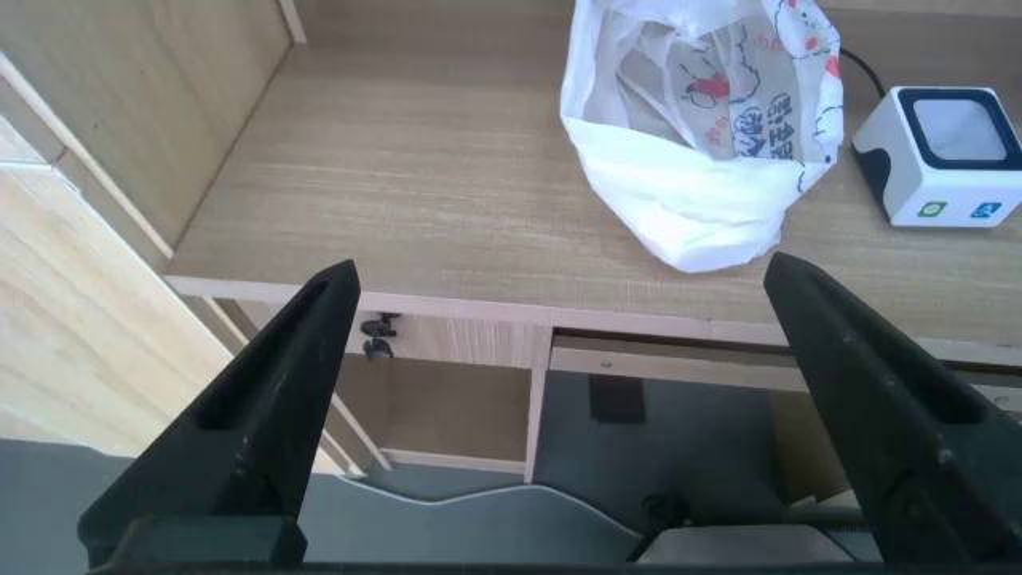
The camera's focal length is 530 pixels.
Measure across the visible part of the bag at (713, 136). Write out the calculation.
Physical size ≈ 21.9 cm
Opposite edges: (570, 136), (842, 136)
Size in the image = 842 - 570 = 272 px
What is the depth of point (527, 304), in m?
0.406
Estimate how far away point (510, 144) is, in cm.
50.6
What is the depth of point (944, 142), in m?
0.431
